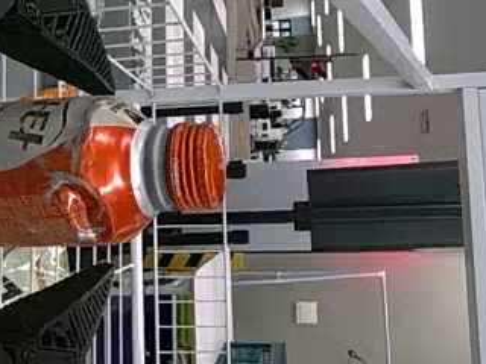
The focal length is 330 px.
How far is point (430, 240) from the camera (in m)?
1.233
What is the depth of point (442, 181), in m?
1.222
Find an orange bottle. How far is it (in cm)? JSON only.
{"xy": [82, 169], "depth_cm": 11.5}
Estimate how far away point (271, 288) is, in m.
1.929
